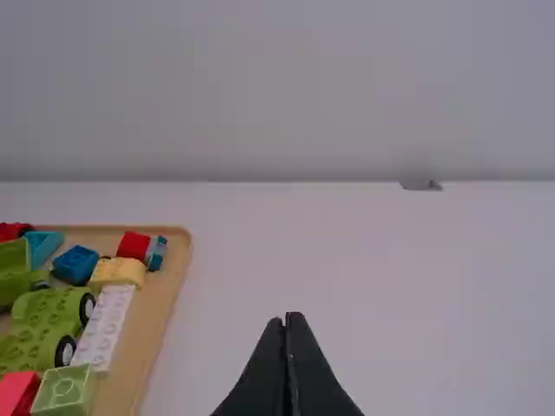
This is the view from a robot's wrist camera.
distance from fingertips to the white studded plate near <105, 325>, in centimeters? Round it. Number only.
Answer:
27
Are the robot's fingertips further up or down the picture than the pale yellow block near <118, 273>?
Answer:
down
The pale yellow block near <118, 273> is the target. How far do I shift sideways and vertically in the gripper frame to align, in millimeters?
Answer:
172 left, 137 down
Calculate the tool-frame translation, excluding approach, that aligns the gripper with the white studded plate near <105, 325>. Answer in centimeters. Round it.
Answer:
16 left, 15 down
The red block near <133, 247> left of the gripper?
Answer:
yes
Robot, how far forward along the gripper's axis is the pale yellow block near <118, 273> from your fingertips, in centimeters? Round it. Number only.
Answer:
21
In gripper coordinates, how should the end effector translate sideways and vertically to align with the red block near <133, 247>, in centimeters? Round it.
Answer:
17 left, 13 down
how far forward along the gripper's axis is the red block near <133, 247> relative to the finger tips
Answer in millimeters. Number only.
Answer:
248
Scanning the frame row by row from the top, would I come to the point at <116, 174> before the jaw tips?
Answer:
yes
